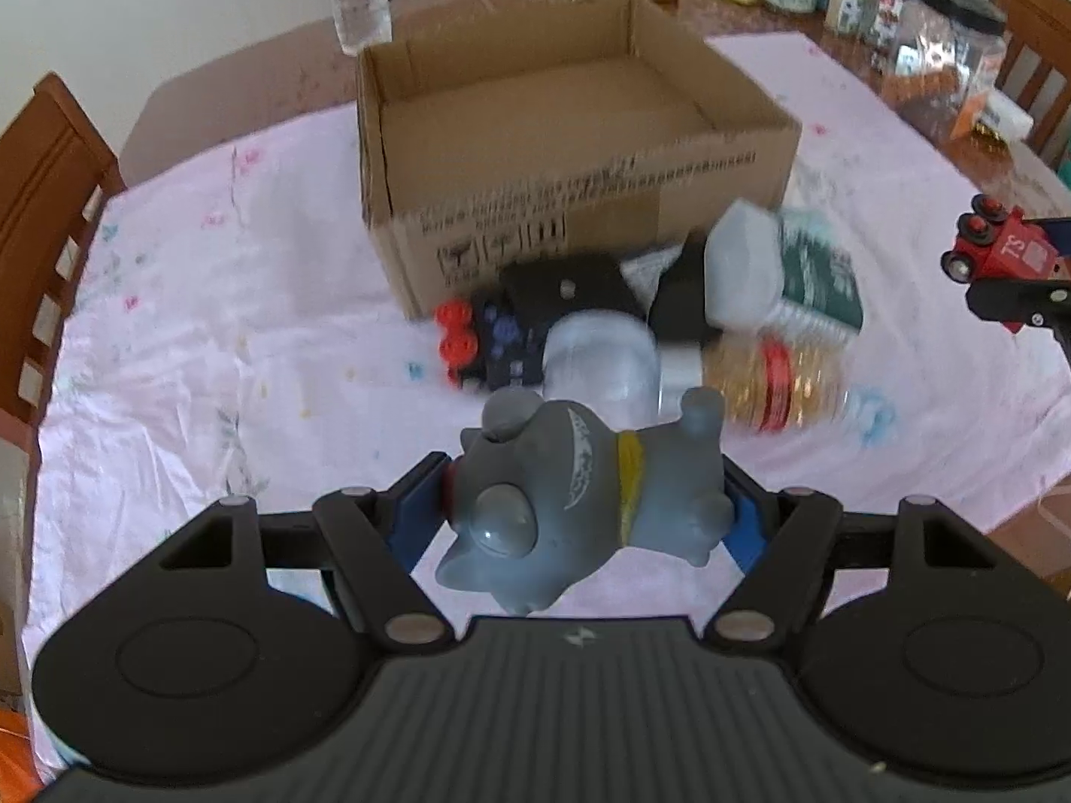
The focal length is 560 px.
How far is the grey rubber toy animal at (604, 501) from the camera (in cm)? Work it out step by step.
Physical size ≈ 6.2 cm
Opposite edges: (450, 502), (730, 501)
Size in pixels = √((730 − 450)² + (502 − 501)²) = 280 px
Distance = focal length × physical size ÷ size in pixels = 560 × 6.2 ÷ 280 = 12.4 cm
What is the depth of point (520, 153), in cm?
37.9
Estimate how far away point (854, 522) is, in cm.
8.8
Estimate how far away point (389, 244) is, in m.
0.259
